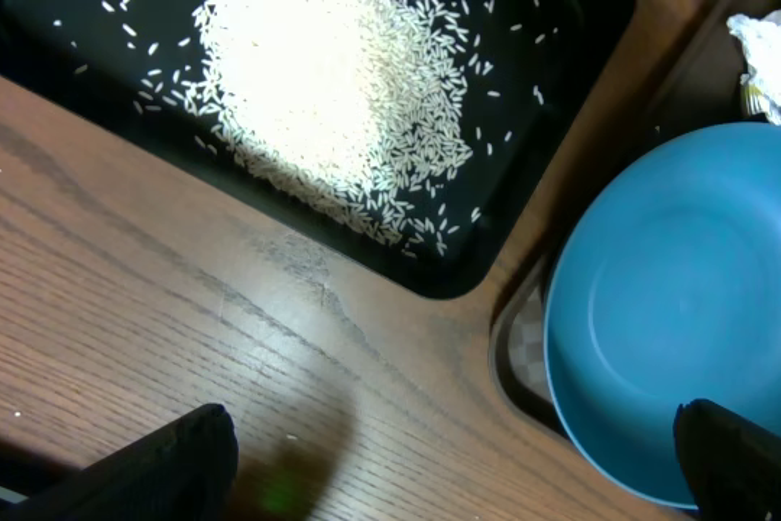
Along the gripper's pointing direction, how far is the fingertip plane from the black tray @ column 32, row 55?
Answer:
Close to 168mm.
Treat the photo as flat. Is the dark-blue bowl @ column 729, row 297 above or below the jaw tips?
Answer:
The dark-blue bowl @ column 729, row 297 appears above the jaw tips in the photo.
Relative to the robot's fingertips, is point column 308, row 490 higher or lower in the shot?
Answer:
Point column 308, row 490 is lower in the shot.
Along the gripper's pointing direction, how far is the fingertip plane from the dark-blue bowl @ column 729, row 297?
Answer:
Close to 175mm.
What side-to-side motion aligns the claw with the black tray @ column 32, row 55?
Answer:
That's 198mm left.
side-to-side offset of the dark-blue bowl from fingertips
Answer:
169mm right to line up with the dark-blue bowl.
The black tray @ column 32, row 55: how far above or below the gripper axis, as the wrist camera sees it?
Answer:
Target offset 63mm up.
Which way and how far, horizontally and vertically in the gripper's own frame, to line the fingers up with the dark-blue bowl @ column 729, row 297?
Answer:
Move 169mm right and 72mm down.
